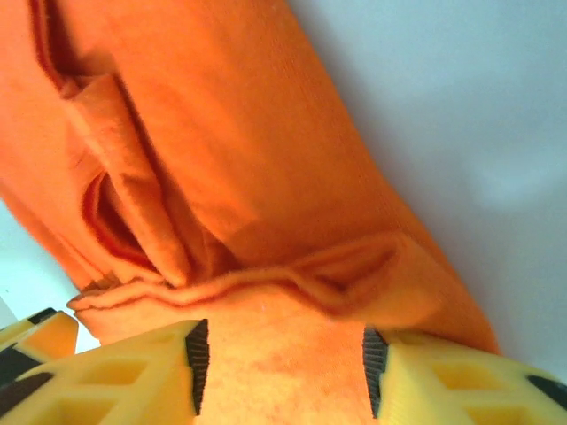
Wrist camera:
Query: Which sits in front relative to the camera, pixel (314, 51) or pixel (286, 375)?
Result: Pixel (314, 51), I think.
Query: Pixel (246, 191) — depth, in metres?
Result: The camera is 0.097 meters from pixel (246, 191).
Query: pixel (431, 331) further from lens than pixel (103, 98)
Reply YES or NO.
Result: NO
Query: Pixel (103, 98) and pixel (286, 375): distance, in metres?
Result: Somewhere around 0.107 meters.
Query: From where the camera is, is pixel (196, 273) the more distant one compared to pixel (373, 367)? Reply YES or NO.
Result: YES
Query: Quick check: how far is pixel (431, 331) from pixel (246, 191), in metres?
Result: roughly 0.058 meters
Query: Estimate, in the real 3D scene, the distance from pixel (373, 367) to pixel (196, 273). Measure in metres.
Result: That's roughly 0.066 meters.
